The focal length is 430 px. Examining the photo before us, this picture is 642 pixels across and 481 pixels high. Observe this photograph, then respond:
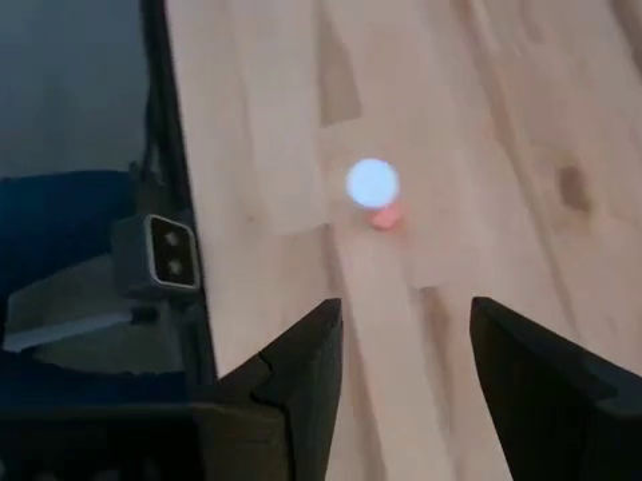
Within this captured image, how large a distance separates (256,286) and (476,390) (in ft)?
0.504

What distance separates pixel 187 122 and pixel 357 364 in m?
0.214

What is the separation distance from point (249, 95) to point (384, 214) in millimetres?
138

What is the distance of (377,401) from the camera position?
26.0 centimetres

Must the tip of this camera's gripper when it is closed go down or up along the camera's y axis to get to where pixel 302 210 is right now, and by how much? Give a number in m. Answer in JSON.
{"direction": "up", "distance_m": 0.039}

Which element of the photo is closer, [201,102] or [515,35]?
[515,35]

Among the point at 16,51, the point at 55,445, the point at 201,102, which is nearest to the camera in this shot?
the point at 55,445

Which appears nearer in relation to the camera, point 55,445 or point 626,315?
point 55,445

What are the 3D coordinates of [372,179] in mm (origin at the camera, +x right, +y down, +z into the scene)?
(28, -32, 225)

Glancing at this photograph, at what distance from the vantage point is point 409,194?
28.0 cm

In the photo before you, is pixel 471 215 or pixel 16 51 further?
pixel 16 51

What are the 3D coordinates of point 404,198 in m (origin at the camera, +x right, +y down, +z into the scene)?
(0.056, -0.028, 0.280)

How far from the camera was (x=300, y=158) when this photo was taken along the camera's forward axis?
0.998 feet

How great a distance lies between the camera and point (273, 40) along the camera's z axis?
0.329m

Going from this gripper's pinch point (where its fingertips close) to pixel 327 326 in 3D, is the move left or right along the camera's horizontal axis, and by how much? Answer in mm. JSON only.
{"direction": "left", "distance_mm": 22}

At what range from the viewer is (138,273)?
0.254m

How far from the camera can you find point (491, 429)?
241 mm

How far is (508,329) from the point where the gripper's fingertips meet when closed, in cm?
3.0

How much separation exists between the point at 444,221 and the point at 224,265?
0.150 metres

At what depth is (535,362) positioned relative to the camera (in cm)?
6.8

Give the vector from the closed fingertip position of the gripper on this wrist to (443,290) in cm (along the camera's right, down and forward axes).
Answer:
(5.3, 1.3, 15.6)

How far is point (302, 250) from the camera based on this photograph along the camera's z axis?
0.952 ft

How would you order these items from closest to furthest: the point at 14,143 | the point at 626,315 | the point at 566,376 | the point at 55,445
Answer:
the point at 55,445 < the point at 566,376 < the point at 626,315 < the point at 14,143

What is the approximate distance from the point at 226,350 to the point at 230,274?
0.163 feet

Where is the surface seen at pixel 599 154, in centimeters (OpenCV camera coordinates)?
(17.7, -5.5, 25.5)

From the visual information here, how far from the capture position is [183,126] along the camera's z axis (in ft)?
1.090

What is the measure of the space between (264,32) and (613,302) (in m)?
0.306
